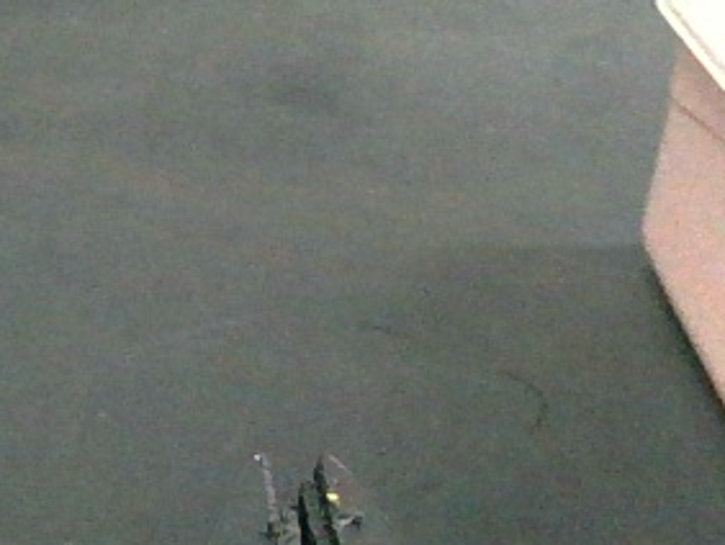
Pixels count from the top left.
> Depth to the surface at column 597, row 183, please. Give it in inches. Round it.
26 in
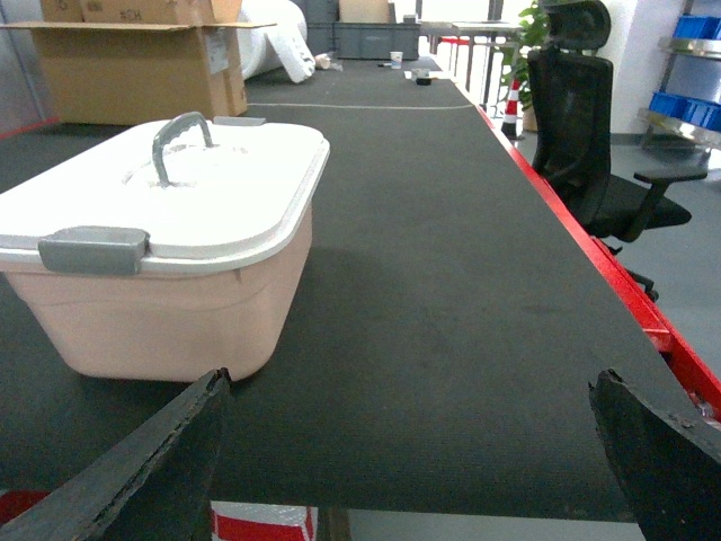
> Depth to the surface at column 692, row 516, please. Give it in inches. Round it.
3 in
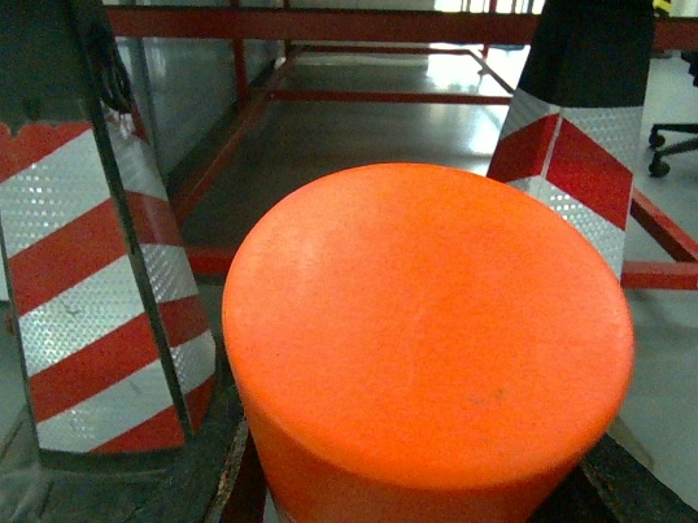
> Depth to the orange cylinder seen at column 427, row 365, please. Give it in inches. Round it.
2 in
